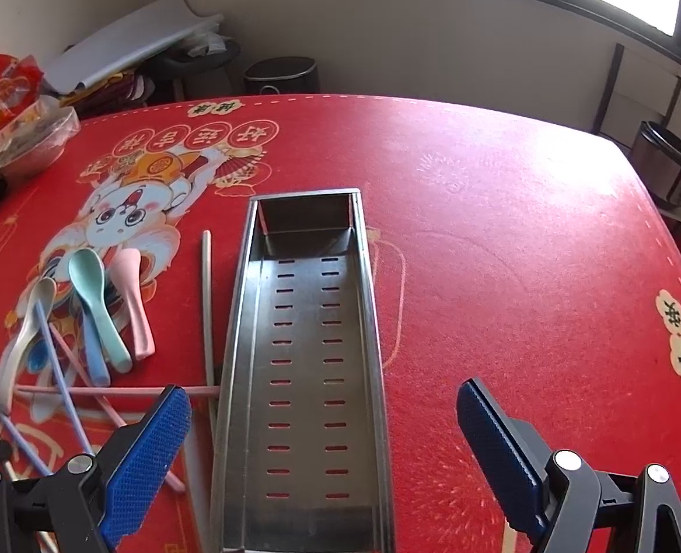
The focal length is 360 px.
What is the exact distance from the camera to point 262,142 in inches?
17.53

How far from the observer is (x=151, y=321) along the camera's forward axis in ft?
0.905

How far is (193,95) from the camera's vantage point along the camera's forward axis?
44.84 inches

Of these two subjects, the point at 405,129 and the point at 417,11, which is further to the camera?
the point at 417,11

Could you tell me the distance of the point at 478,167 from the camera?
0.399 metres

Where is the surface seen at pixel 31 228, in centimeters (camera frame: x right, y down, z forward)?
(-44.3, -7.6, 37.5)

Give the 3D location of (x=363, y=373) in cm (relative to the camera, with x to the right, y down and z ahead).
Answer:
(1.6, 6.7, 24.3)

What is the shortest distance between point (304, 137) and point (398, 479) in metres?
0.404

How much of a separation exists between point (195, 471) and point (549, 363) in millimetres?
271

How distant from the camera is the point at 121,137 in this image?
20.06 inches

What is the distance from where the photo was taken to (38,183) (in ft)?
1.490

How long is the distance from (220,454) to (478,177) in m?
0.379

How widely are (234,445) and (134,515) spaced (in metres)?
0.138

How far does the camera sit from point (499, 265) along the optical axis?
11.97 inches

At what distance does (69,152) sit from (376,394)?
68.6 centimetres

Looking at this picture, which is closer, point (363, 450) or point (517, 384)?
point (363, 450)

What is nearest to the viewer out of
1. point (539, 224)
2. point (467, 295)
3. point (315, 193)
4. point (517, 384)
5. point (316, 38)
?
point (517, 384)

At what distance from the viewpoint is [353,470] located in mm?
200

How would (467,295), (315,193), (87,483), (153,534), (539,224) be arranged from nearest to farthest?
(87,483) < (153,534) < (467,295) < (315,193) < (539,224)

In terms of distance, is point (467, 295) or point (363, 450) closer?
point (363, 450)

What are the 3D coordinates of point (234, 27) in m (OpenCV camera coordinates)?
(-0.360, -0.902, 1.028)

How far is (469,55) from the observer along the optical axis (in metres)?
1.001

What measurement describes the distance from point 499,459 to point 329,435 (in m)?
0.150
